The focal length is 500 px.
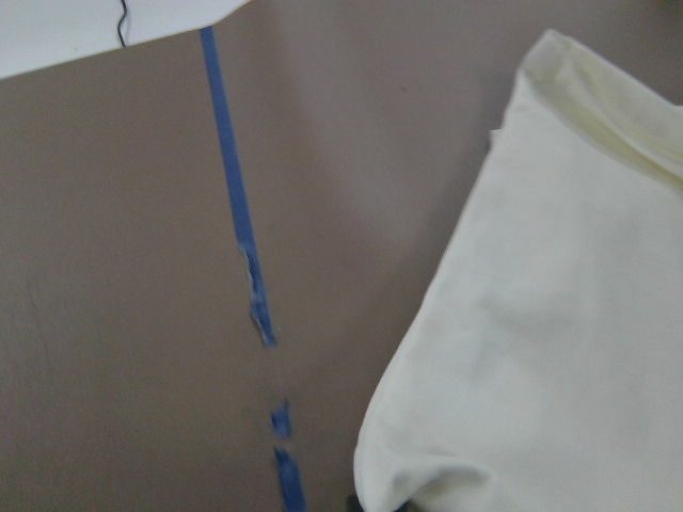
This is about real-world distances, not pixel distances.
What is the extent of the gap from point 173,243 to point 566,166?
0.758 feet

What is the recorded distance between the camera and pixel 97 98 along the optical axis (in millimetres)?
373

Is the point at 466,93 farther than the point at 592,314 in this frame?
Yes

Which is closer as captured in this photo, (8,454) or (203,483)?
(203,483)

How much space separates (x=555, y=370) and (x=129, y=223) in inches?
10.04

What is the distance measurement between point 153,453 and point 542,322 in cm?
19.4

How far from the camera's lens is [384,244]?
273 mm

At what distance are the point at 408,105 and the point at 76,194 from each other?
0.227 m

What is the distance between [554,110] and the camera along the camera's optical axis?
302 mm

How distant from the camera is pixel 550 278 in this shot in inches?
9.61

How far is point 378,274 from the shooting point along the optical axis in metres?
0.264

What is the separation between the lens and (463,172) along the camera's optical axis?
0.949 feet

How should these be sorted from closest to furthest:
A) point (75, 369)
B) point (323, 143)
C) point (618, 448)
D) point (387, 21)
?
point (618, 448), point (75, 369), point (323, 143), point (387, 21)

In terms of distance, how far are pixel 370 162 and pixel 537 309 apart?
0.429 ft

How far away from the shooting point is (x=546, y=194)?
0.887 feet

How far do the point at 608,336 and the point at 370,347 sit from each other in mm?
111

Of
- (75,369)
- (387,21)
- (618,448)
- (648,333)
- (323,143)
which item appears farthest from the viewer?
(387,21)

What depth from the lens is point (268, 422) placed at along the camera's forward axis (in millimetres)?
234

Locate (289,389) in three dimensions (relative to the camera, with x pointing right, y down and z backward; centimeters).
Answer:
(-2.5, 6.3, -24.0)

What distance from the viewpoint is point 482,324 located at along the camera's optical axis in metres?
0.238

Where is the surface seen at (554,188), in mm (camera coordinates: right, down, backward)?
(116, -39, -272)

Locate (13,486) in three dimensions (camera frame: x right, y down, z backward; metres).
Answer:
(-0.157, 0.109, -0.236)

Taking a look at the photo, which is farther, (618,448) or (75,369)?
(75,369)
